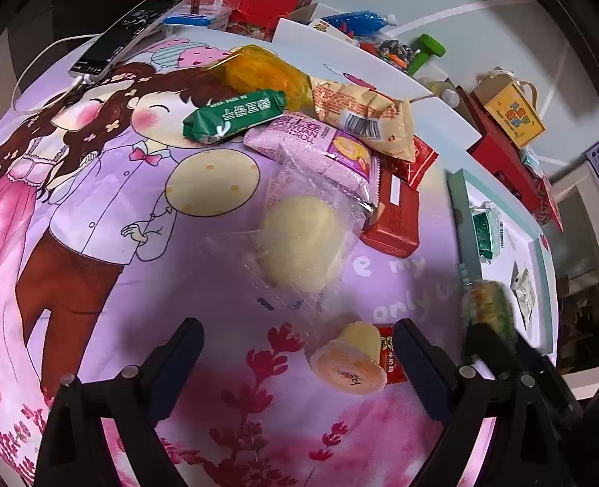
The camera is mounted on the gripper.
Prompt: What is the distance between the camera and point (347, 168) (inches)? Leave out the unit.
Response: 6.5

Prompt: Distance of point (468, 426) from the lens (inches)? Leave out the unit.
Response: 1.6

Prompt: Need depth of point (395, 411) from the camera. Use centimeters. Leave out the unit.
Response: 14.2

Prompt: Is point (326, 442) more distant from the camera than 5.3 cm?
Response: Yes.

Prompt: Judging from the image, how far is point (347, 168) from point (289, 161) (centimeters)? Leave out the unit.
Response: 4.1

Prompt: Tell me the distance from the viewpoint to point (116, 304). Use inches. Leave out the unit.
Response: 4.4

